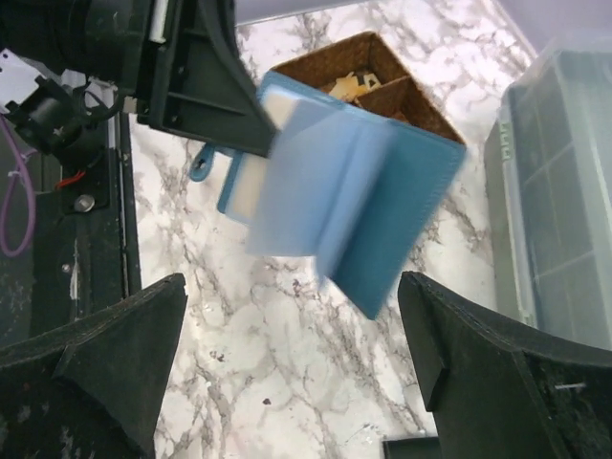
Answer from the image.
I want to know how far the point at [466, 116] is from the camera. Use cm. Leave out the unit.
60.9
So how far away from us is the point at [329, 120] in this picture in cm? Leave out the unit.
24.1
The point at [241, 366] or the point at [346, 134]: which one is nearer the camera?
point at [346, 134]
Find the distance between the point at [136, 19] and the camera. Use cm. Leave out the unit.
21.3
